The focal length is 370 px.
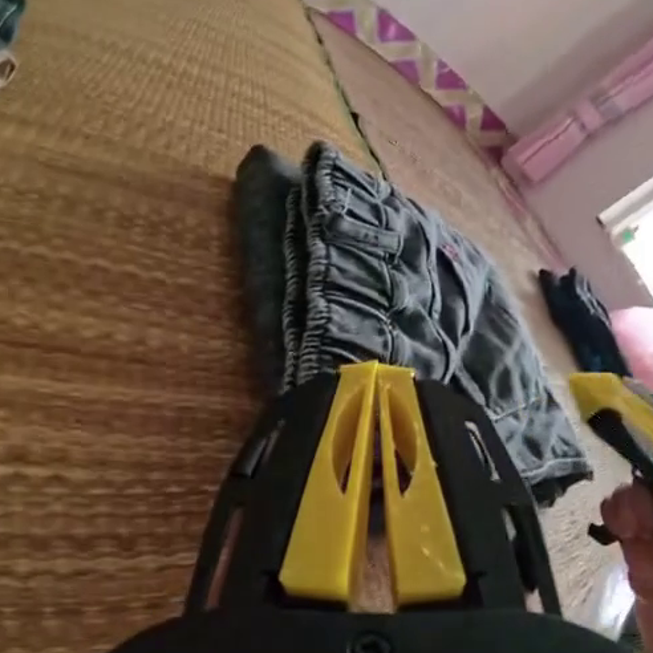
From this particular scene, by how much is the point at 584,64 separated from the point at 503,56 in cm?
61.8

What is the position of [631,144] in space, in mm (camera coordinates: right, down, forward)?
(1844, -1216, 1690)

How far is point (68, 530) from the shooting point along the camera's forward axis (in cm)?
11.6

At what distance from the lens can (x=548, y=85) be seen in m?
1.774

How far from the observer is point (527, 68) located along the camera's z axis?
1708 millimetres

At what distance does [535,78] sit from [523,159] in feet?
1.737

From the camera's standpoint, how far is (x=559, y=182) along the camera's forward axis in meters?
2.167

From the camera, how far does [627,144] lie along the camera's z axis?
5.621ft

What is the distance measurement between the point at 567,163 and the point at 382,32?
1.525 m

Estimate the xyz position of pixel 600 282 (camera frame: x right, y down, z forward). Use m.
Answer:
(1.726, -0.322, 1.962)

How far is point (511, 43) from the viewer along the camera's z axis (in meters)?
1.614

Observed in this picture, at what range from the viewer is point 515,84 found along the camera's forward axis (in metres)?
1.780

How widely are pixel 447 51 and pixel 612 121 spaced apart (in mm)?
1207

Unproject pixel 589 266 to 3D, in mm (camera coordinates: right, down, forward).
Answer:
(1685, -431, 2021)

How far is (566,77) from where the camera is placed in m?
1.732

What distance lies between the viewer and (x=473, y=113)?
1.930 m
